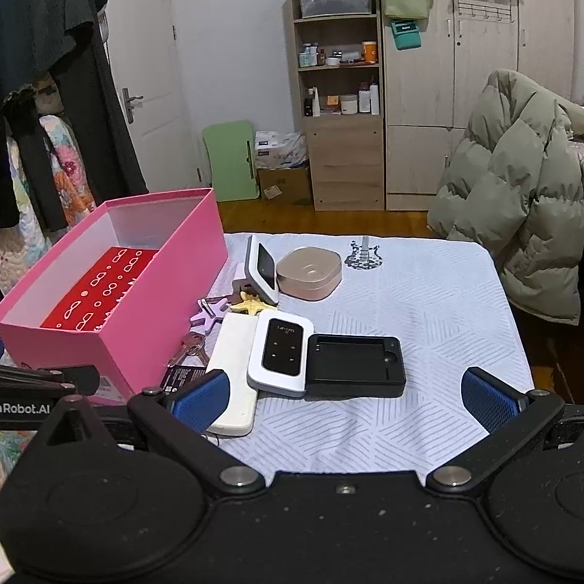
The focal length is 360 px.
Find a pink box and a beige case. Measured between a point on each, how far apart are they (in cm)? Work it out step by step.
Pink box: pixel (107, 337), depth ≈ 24.4 cm
Beige case: pixel (308, 272), depth ≈ 42.6 cm
Difference in the image plane ≈ 15.9 cm
Depth difference = 42.6 − 24.4 = 18.2 cm
Total distance = √(difference in the image plane² + depth difference²) = √(15.9² + 18.2²) = 24.2 cm
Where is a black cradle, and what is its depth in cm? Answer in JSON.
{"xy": [357, 366], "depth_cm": 32.3}
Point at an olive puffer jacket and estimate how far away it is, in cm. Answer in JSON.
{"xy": [514, 207], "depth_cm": 82.7}
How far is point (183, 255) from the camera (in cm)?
36.9
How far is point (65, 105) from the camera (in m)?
0.723
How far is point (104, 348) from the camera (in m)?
0.241
